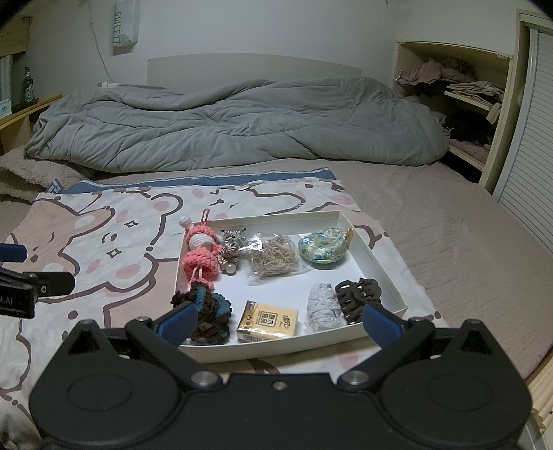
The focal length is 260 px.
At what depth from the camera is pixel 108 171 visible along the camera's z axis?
2.365 ft

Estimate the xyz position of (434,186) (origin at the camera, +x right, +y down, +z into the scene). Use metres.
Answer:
(0.558, -0.200, 0.814)

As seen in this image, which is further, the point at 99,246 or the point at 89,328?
the point at 99,246

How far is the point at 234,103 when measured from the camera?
0.987 metres

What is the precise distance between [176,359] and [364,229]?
1.665 ft

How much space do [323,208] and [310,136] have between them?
1.330ft

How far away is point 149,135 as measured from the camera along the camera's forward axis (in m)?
0.761

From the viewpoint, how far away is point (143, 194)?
1.988 feet

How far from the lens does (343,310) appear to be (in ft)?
1.135

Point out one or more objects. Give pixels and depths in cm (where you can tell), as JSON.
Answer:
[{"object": "striped hair tie", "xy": [230, 248]}, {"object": "slatted door", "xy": [532, 145]}, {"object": "floral pouch", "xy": [323, 248], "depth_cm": 44.7}, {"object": "grey scrunchie", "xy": [323, 306], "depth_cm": 33.0}, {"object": "cartoon-print blanket", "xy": [114, 235], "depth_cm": 47.7}, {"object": "dark scrunchie", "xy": [209, 313], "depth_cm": 30.1}]

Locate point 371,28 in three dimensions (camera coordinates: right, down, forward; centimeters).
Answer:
(50.1, -119.8, 101.8)

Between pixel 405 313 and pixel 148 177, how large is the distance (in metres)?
0.799

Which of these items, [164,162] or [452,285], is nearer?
[452,285]

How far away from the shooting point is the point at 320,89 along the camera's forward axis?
3.392ft

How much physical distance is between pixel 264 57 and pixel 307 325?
4.170 ft

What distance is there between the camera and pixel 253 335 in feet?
1.026

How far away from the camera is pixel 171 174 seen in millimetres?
761

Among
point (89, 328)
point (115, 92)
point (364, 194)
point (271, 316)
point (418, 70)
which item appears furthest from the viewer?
point (418, 70)
